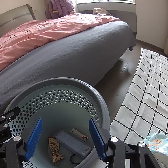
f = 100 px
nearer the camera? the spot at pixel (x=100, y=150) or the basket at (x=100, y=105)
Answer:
the spot at pixel (x=100, y=150)
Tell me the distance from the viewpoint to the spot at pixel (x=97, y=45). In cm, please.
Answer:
~51.3 centimeters
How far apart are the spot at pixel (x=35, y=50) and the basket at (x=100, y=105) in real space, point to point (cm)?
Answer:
~38.5 centimeters
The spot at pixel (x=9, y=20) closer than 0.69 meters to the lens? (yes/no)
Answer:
no
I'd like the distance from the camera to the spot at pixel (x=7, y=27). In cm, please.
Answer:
~136.8 centimeters
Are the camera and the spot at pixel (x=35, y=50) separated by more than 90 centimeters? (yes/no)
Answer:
no
